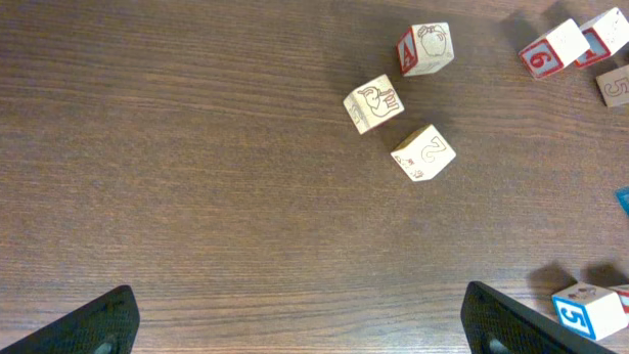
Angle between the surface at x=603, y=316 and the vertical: 86 deg
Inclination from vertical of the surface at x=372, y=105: 86 deg
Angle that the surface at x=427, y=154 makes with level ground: 3 deg
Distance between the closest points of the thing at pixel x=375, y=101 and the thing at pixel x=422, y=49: 1.1 inches
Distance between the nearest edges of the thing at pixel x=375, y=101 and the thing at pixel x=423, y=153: 0.7 inches
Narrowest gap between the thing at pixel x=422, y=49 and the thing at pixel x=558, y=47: 3.2 inches
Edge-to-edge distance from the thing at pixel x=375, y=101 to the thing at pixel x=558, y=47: 5.4 inches
